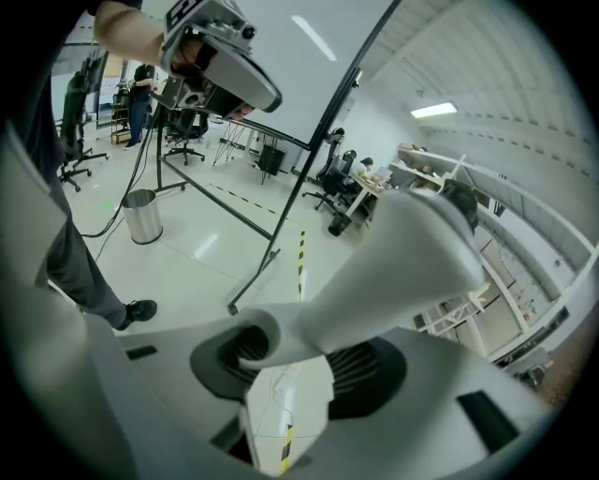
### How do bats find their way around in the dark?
Many bats use echolocation, making high-pitched calls and listening for the echoes.

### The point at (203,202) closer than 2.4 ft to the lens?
no

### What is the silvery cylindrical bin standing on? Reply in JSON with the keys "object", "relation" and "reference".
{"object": "silvery cylindrical bin", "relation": "on", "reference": "floor"}

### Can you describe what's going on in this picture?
A fisheye view shows a bright white workshop or lab with a shiny floor, office chairs, desks and shelves along the right side. White robot-like parts fill the foreground, while a person in dark trousers stands close by on the left near a black metal frame. More people can be seen further back in the room.

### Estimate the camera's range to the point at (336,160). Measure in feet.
6.3 ft

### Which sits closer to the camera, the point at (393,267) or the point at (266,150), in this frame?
the point at (393,267)

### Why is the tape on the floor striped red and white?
It's actually yellow and black.

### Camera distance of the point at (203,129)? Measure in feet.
4.9 ft

